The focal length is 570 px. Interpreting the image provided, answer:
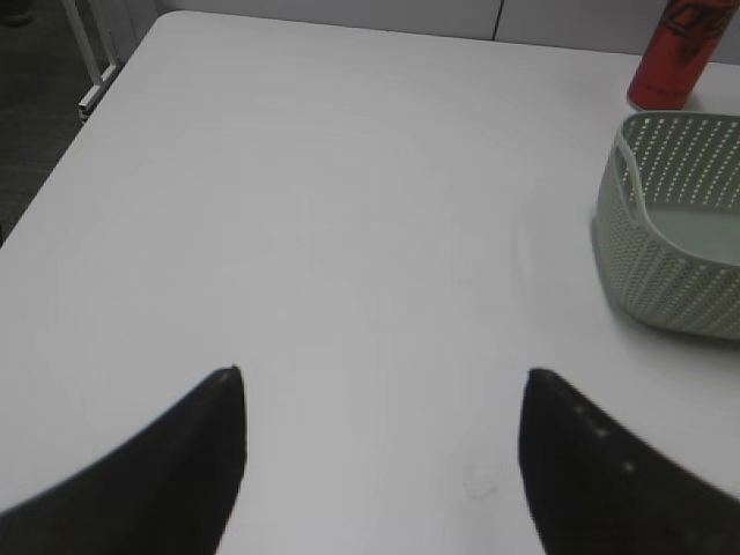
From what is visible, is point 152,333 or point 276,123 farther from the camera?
point 276,123

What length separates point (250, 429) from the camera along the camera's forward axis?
13.85 inches

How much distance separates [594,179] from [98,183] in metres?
0.430

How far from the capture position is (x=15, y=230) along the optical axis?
456mm

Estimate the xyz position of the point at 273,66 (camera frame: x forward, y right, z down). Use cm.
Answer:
(61.2, -10.7, -20.9)

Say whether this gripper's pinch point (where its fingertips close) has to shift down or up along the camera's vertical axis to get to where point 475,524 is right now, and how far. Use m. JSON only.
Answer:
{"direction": "down", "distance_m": 0.114}

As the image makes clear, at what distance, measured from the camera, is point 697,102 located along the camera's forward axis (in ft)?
1.931

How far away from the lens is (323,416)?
0.357 m

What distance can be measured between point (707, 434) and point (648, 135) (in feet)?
0.748

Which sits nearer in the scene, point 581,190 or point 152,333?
point 152,333

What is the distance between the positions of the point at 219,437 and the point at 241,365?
0.945 ft

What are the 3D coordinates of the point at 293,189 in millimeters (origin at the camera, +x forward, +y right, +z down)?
(491, -70, -63)

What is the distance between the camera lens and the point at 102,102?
0.567m

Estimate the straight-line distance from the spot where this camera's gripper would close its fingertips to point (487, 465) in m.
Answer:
0.246

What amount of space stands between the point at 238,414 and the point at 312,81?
0.530 meters

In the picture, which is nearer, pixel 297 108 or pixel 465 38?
pixel 297 108

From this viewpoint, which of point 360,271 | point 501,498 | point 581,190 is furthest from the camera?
point 581,190

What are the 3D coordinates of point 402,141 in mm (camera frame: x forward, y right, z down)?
(532, 28, -113)

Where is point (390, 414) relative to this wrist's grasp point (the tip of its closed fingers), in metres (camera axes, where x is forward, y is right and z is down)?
(0.239, 0.008, 0.064)

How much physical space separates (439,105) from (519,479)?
1.208 feet

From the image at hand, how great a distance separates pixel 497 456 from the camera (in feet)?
1.126

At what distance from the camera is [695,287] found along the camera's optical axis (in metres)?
0.350

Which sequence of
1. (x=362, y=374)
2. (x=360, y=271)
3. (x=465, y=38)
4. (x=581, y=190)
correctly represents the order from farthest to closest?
(x=465, y=38) → (x=581, y=190) → (x=360, y=271) → (x=362, y=374)

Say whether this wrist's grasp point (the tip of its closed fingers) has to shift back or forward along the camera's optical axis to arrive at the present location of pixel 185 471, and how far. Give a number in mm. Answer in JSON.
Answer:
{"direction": "back", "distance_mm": 34}

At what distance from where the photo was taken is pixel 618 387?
1.225 ft

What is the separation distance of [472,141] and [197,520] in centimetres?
48.3

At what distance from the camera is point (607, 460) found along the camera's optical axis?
8.3 centimetres
